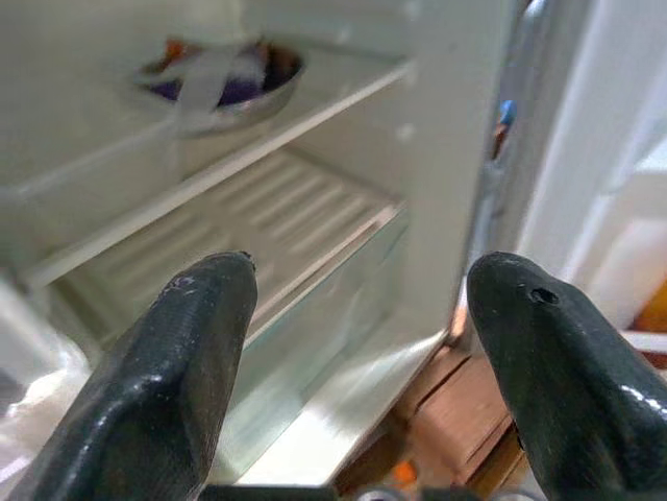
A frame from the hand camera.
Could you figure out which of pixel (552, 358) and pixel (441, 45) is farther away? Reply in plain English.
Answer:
Pixel (441, 45) lies farther out.
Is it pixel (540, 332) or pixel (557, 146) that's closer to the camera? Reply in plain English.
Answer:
pixel (540, 332)
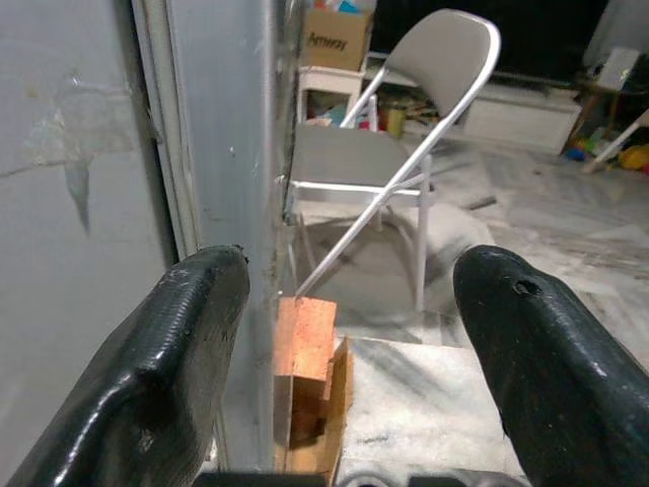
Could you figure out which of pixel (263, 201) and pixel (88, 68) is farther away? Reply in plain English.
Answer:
Pixel (263, 201) lies farther out.
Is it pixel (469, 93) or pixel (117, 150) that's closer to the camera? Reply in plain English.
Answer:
pixel (117, 150)
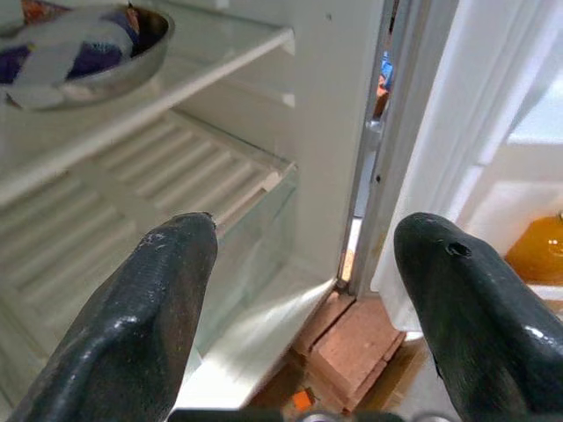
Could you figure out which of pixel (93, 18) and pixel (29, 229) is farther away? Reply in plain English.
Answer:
Pixel (29, 229) lies farther out.
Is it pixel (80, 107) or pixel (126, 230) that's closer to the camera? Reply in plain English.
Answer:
pixel (80, 107)
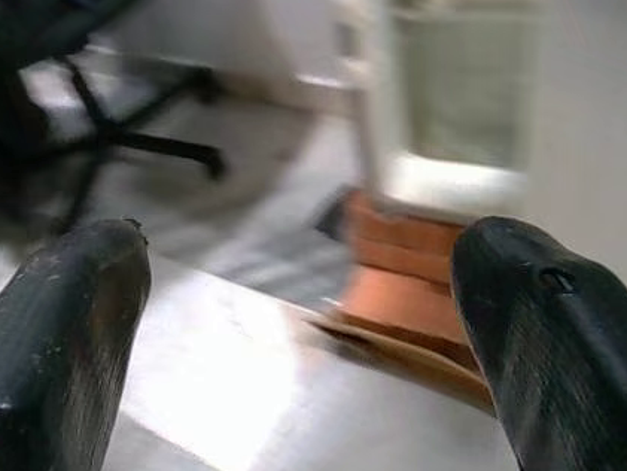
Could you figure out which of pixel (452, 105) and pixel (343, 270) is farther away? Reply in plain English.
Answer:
Pixel (343, 270) lies farther out.
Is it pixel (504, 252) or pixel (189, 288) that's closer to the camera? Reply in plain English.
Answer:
pixel (504, 252)
